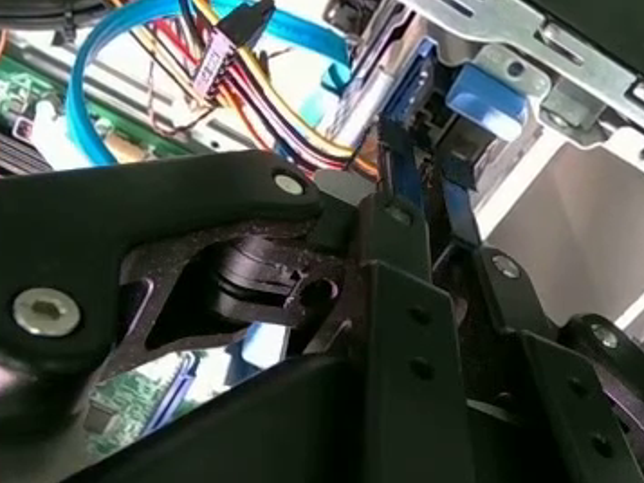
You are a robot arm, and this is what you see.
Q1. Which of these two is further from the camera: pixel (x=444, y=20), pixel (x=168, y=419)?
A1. Pixel (x=168, y=419).

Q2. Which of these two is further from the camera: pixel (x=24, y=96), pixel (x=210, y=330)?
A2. Pixel (x=24, y=96).

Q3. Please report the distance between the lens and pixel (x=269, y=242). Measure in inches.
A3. 4.2 inches.

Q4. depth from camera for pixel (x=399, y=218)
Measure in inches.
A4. 4.9 inches.

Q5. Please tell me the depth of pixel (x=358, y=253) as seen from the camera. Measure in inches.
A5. 4.2 inches.

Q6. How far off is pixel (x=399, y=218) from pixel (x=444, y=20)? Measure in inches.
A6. 1.6 inches.

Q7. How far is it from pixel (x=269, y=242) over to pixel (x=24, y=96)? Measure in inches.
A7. 9.9 inches.

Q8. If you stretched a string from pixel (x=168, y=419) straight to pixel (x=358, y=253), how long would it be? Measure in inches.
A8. 13.1 inches.

